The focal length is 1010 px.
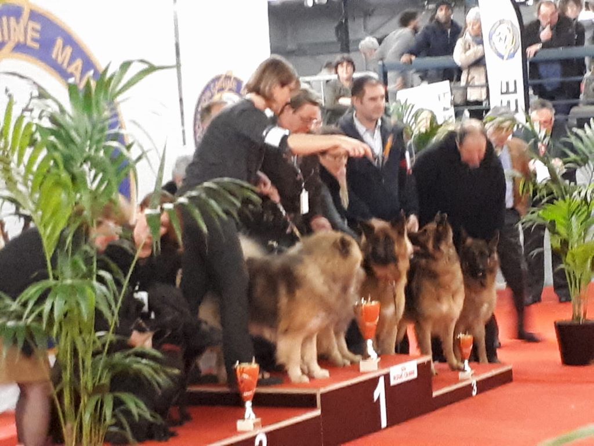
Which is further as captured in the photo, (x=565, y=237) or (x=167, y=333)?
(x=565, y=237)

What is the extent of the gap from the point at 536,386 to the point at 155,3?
3.26 meters

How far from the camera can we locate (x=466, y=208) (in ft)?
20.7

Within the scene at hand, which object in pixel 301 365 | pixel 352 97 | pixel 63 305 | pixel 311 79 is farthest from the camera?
pixel 311 79

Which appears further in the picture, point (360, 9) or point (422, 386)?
point (360, 9)

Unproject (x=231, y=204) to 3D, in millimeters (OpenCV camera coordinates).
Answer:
(-296, -85, 4590)

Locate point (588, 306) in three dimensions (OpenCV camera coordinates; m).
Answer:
(2.59, 0.74, 9.00)

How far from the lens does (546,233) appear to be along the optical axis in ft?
33.6

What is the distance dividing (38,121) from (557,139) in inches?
299

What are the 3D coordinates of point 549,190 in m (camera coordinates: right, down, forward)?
(1.78, -0.23, 7.15)

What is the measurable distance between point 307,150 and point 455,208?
6.81ft

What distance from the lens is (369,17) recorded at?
1814 centimetres

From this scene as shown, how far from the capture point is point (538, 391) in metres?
5.93

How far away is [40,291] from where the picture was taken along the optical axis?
329 centimetres

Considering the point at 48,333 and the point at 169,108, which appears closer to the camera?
the point at 48,333

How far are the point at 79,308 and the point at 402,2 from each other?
15339 millimetres

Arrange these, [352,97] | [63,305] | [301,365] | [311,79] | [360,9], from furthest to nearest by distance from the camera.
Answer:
[360,9]
[311,79]
[352,97]
[301,365]
[63,305]

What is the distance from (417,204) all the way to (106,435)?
282 centimetres

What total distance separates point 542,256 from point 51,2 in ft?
18.0

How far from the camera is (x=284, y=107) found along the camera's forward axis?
191 inches

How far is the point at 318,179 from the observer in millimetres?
5414

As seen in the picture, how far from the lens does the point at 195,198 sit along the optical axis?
3.86 metres

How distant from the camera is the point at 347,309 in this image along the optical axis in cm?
503
